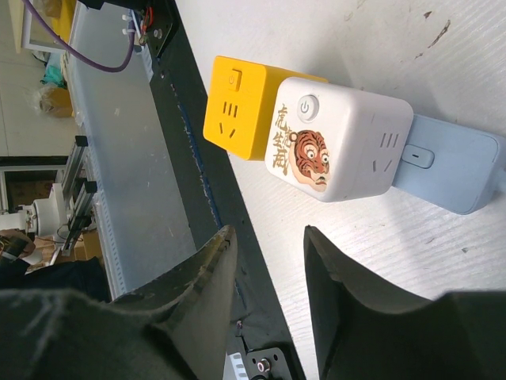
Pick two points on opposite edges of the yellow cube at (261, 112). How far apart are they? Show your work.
Physical size ≈ 5.5 cm
Edge pixels: (251, 159), (271, 67)
Size in pixels = sqrt((271 - 251)^2 + (159 - 67)^2) = 94 px
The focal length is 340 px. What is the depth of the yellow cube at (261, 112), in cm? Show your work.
Distance from the camera = focal length * physical size / size in pixels = 340 * 5.5 / 94 = 19.9 cm
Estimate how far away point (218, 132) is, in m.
0.232
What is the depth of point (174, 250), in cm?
49.3
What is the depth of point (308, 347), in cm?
31.0
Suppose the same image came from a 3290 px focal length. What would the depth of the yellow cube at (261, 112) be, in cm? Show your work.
Distance from the camera = focal length * physical size / size in pixels = 3290 * 5.5 / 94 = 192.5 cm
